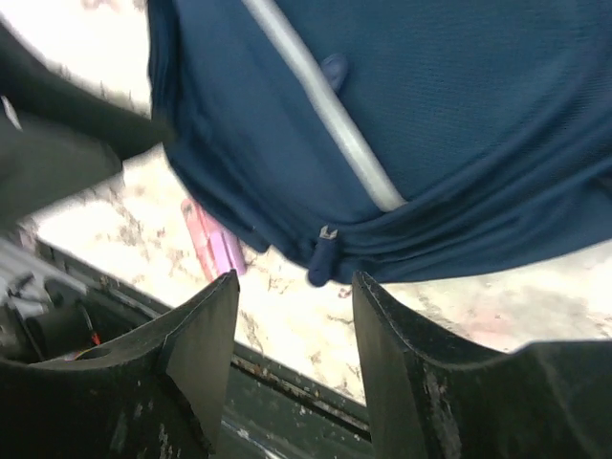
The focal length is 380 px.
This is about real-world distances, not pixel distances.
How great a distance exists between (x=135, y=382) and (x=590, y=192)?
0.615ft

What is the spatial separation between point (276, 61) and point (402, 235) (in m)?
0.114

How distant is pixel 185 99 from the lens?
25.4 centimetres

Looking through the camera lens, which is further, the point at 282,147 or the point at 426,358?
the point at 282,147

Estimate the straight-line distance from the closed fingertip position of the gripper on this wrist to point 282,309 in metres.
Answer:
0.184

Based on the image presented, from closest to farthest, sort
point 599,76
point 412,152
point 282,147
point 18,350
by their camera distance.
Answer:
point 599,76 < point 412,152 < point 282,147 < point 18,350

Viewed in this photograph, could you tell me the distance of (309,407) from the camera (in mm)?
328

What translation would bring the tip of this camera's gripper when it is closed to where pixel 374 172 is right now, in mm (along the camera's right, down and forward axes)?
(37, -48, 28)

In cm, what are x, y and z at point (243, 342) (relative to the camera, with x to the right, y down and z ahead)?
(-6.2, 10.4, 35.3)

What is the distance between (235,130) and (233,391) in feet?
0.844

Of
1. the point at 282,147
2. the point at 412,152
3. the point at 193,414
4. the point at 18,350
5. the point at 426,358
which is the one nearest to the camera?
the point at 426,358

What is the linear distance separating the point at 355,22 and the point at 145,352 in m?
0.168

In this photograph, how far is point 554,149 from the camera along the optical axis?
151mm

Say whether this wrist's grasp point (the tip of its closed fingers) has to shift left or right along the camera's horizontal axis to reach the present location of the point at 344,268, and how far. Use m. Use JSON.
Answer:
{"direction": "right", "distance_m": 0.027}

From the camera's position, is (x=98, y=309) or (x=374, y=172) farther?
(x=98, y=309)

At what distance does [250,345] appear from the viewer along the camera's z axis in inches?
13.76

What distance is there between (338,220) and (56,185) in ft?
0.421

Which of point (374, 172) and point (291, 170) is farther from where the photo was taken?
point (291, 170)

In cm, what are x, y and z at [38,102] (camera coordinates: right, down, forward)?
(-13.3, -6.4, 18.2)

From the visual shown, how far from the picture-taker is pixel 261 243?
0.269 metres

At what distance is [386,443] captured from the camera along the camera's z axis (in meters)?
0.087

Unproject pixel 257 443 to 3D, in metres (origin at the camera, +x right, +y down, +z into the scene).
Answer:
(-0.050, 0.203, 0.358)

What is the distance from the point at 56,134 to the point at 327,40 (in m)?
0.127

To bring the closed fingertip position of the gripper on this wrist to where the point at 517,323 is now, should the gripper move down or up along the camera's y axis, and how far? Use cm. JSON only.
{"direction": "down", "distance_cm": 3.8}

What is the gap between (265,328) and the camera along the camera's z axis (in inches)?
13.33

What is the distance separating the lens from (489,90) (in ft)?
0.503

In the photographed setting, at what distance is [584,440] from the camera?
0.029 metres
